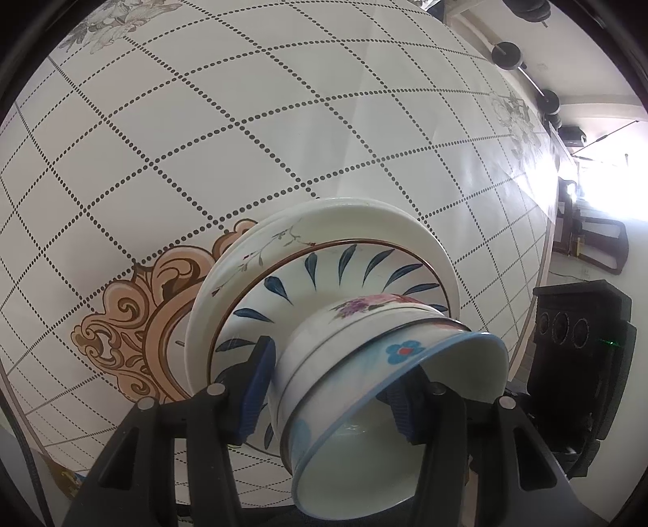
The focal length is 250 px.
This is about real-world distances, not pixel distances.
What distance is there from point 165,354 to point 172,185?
12.4 cm

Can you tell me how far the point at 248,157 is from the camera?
0.146 m

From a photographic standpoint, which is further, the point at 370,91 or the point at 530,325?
the point at 530,325

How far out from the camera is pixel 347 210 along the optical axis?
0.131 meters

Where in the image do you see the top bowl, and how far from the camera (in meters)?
[364, 449], 0.123 meters

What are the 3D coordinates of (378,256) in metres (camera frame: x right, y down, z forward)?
(0.033, -0.012, 0.153)

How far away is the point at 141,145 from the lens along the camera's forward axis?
116 mm

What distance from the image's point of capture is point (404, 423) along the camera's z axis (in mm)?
78

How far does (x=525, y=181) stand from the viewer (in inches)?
10.06

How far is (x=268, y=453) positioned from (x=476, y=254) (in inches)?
11.06

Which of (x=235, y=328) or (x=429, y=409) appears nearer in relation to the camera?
(x=429, y=409)

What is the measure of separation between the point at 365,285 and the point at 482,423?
0.389ft

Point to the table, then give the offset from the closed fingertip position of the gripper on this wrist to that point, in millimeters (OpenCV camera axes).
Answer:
[203,122], offset (-82, -138, -2)

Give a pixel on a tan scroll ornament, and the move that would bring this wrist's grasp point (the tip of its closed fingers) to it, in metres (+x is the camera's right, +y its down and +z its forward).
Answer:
(134,320), offset (-0.141, -0.002, 0.011)

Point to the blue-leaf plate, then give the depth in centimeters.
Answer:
(308, 280), 15.1 centimeters

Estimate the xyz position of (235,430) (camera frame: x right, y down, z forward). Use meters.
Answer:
(-0.029, 0.049, 0.065)

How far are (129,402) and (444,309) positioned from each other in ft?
0.931

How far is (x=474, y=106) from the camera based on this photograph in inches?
7.73

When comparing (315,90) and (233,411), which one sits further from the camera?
(315,90)

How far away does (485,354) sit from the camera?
0.327ft

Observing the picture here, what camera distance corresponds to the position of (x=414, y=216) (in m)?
0.200

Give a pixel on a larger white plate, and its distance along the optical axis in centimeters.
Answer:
(365, 219), 13.6 centimeters
